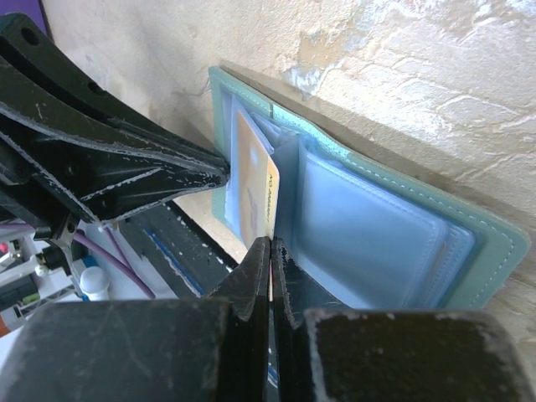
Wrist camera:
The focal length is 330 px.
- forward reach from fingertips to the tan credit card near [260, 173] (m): 0.035
